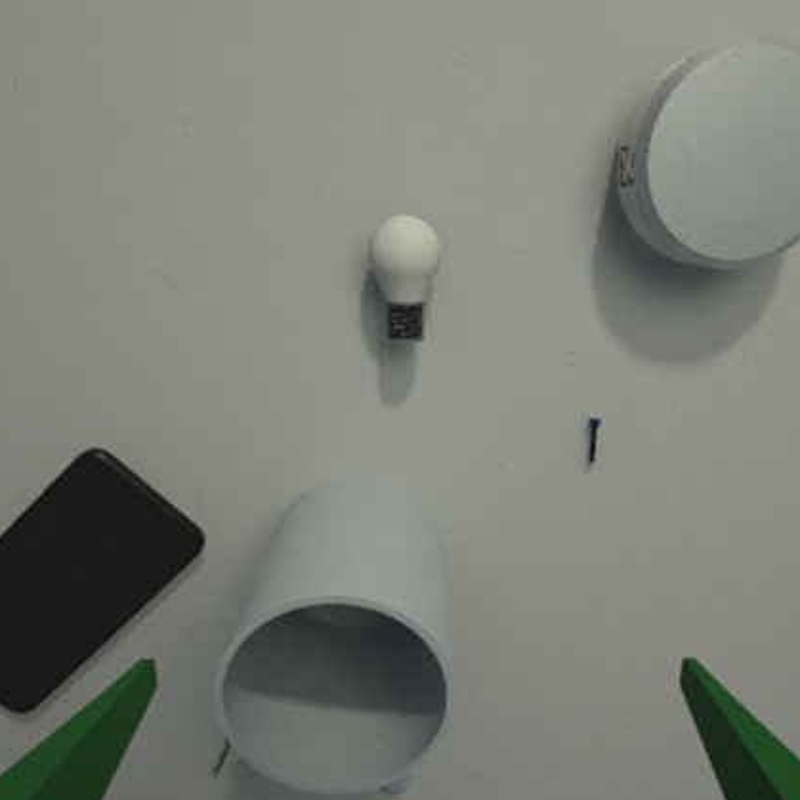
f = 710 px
The bulb at pixel [405, 272] lies roughly 18.5 centimeters from the fingertips.
The fingertips will meet the can at pixel [734, 151] after a gripper-frame move of 11.7 centimeters to the right, 11.2 centimeters up and 17.2 centimeters forward.
Distance from the fingertips to the bolt at pixel [220, 757]: 30.3 centimeters.
Expressed in the hand's own frame, the displacement to the spot at pixel [8, 403] is 19.6 centimeters to the left, 0.7 centimeters up and 19.4 centimeters forward.
